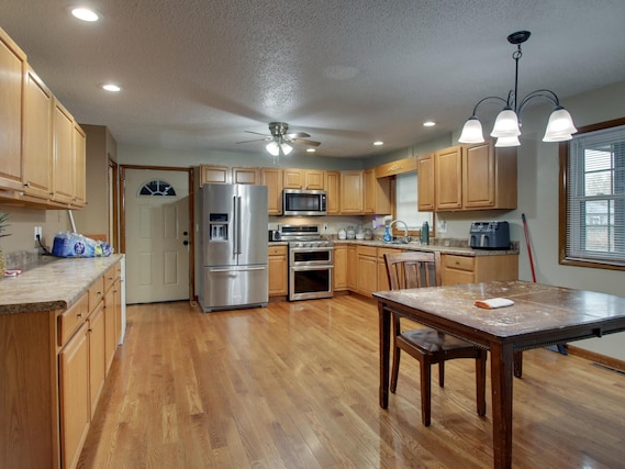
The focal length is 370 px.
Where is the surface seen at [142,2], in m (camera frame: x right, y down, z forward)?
(-0.88, -1.20, 1.93)

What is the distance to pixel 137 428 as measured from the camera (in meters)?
2.15

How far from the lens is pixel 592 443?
1.97 meters

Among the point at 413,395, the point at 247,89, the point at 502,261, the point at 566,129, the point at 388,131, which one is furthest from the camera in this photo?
the point at 388,131

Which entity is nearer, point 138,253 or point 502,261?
point 502,261

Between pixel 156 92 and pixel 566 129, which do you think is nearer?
pixel 566 129

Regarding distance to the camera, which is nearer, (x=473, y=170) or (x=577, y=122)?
(x=577, y=122)

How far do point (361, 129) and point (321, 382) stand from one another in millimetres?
2981

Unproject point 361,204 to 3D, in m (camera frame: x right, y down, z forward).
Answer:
(0.83, -0.50, 6.26)

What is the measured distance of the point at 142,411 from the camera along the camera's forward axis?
235 centimetres

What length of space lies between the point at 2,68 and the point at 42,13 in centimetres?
55

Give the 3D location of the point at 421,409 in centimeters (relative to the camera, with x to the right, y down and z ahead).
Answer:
(67, 107, 229)

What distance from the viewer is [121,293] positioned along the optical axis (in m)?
3.58

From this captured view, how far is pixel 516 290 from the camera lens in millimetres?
2375

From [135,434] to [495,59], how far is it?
3.27 m

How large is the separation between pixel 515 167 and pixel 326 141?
2.38m

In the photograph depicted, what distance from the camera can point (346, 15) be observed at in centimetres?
204

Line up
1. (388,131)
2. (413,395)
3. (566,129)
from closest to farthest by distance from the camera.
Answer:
(566,129)
(413,395)
(388,131)

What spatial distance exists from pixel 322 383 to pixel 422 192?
2.95 metres

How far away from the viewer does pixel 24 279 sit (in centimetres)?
198

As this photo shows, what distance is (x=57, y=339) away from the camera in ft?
4.82

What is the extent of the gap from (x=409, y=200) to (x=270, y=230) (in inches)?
87.2

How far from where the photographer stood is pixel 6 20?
2088mm
